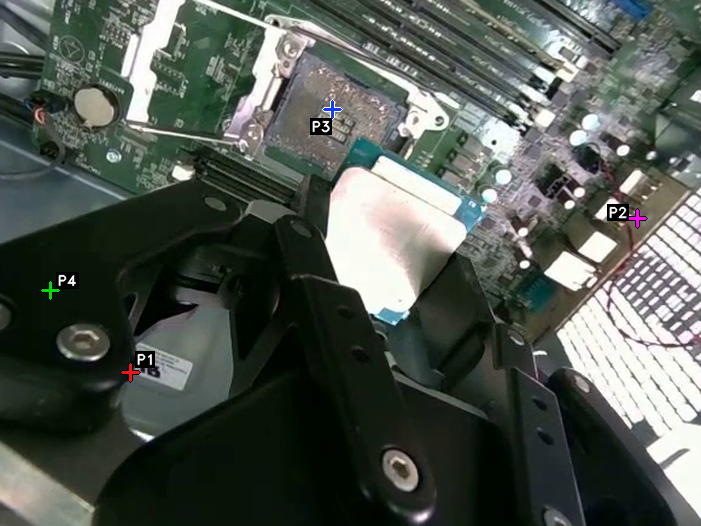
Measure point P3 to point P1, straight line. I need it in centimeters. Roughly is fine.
21 cm
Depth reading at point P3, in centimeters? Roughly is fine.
25 cm
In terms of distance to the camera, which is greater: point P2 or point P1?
point P2
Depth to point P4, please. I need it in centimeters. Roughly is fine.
7 cm
